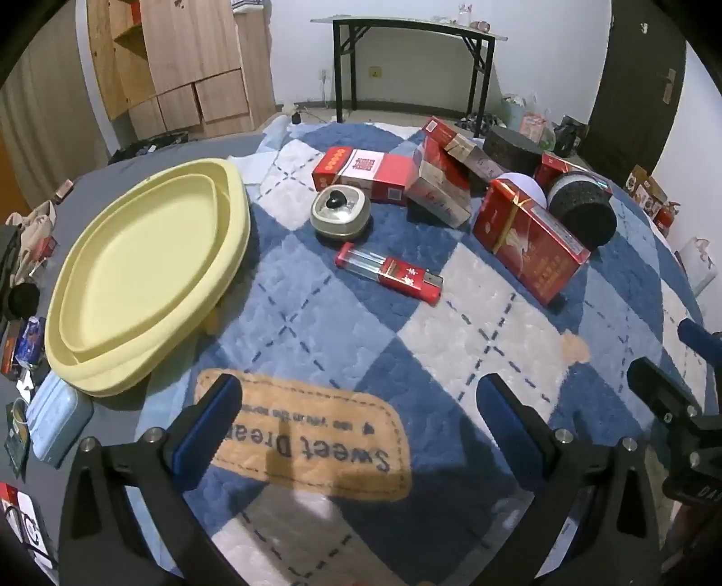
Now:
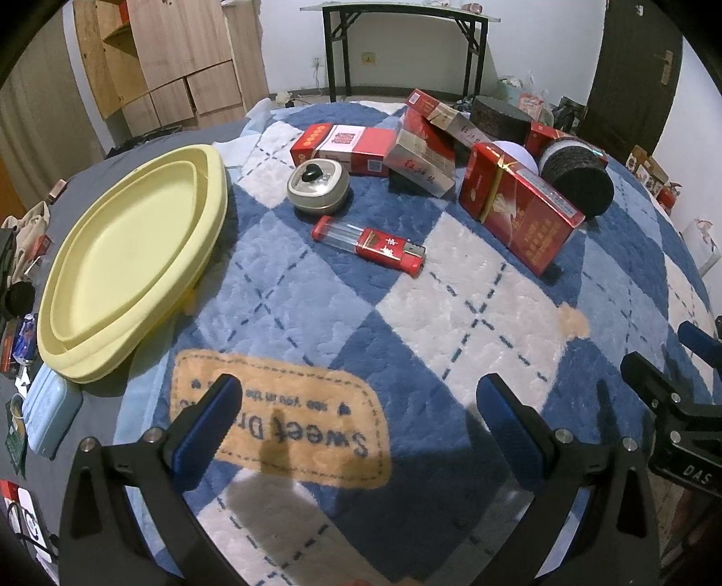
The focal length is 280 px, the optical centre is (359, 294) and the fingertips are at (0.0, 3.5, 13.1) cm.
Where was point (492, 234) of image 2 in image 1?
[504, 265]
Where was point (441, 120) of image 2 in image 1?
[458, 151]
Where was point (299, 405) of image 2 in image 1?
[326, 425]
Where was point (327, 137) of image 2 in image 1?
[348, 162]
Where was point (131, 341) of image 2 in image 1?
[151, 360]
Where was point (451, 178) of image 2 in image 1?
[467, 210]
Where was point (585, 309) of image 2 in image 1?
[586, 336]
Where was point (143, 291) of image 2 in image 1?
[165, 310]
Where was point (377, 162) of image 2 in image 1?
[397, 191]
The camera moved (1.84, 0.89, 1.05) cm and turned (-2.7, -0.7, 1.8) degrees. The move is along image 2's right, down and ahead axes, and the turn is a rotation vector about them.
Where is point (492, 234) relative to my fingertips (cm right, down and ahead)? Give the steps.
In image 1: (504, 265)
Lens distortion: too large to triangulate
Depth by eye ≈ 19.7 cm
Right of the camera ≈ 10.4 cm
Down from the camera ≈ -4.7 cm
Offset = (right, down, depth) - fingertips = (10.4, -4.7, 19.7) - (0.0, 3.5, 13.1) = (10.4, -8.2, 6.6) cm
Between the fingers? no
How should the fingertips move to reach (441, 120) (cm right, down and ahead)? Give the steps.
In image 1: (458, 151)
Lens distortion: noticeable, but triangulation still works here
Without the rotation = (458, 151) rotated by (2.7, 0.7, -1.8) degrees = (460, 130)
Disparity in x = 460 - 441 = 19 px
Pixels from centre = 460 - 359 = 101 px
Depth = (focal length × move right - pixels from centre × move ahead) / disparity = (280 × 1.84 - 101 × 1.05) / 19 = (515.2 - 106.05) / 19 = 409.15 / 19 = 21.5 cm
Right of the camera ≈ 7.6 cm
Down from the camera ≈ -16.3 cm
Offset = (right, down, depth) - fingertips = (7.6, -16.3, 21.5) - (0.0, 3.5, 13.1) = (7.6, -19.8, 8.4) cm
Between the fingers? no
